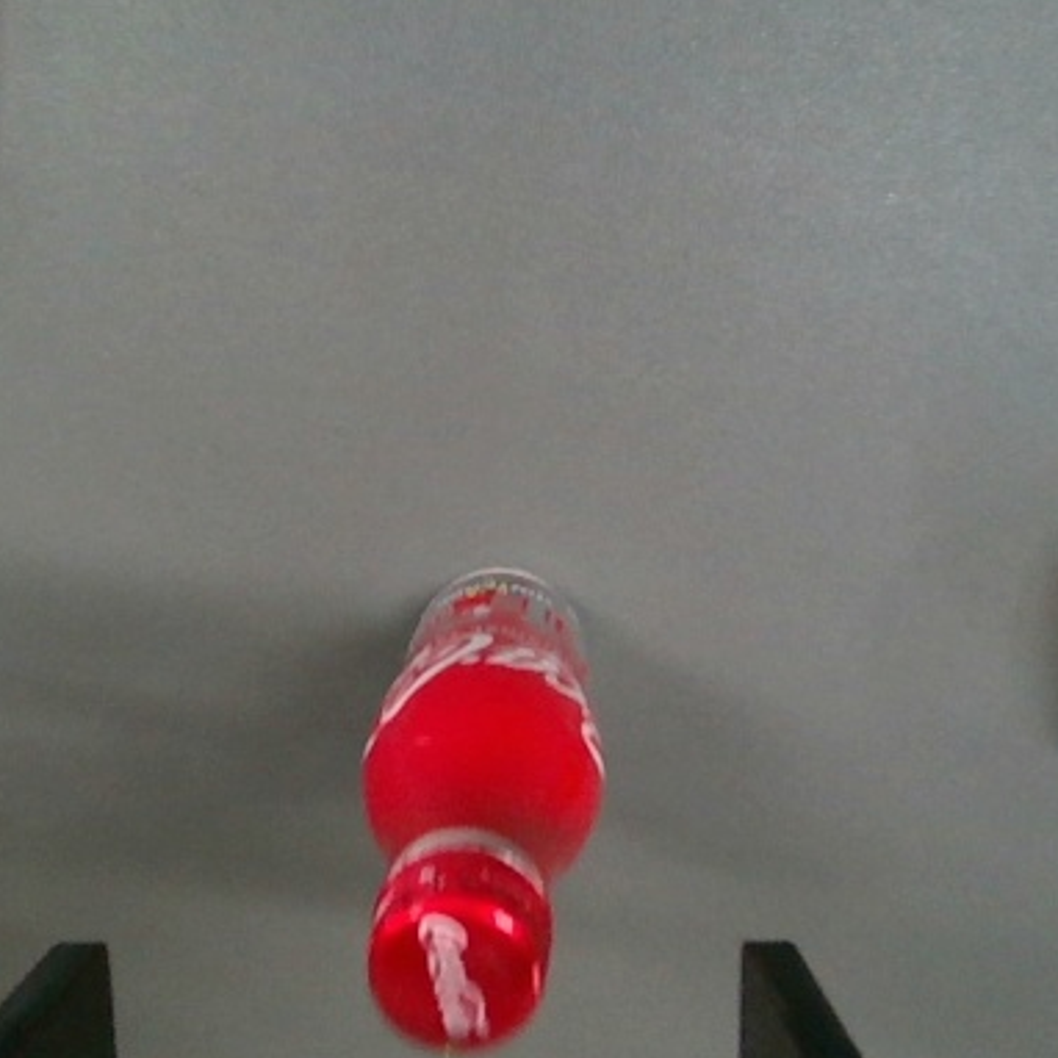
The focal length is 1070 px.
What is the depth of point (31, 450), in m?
0.324
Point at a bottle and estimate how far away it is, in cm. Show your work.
Position in the image: (483, 760)
Edges: (366, 810), (596, 810)
Span in pixels = 596 - 366 = 230 px
True span ≈ 4.6 cm
Distance = focal length · true span / span in pixels = 1070 · 4.6 / 230 = 21.4 cm
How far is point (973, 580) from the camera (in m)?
0.320
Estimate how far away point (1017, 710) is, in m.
0.328
